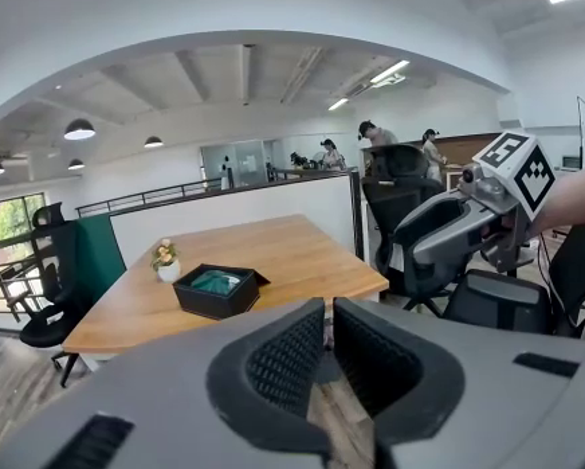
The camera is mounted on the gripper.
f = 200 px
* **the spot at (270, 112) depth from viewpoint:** 5.47m.
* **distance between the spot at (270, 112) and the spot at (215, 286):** 6.23m.
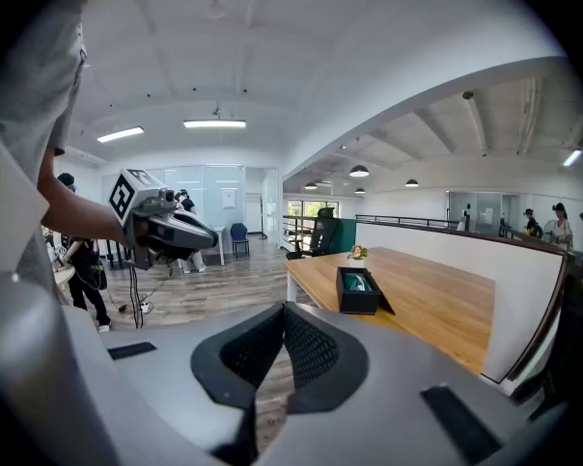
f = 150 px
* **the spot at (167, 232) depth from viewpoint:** 0.16m.
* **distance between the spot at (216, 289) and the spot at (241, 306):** 0.60m.
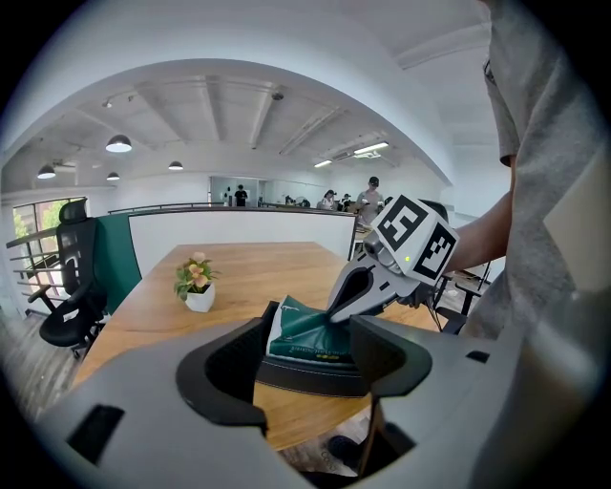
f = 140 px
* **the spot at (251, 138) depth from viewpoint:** 4.34m.
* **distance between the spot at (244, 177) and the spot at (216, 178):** 1.11m.
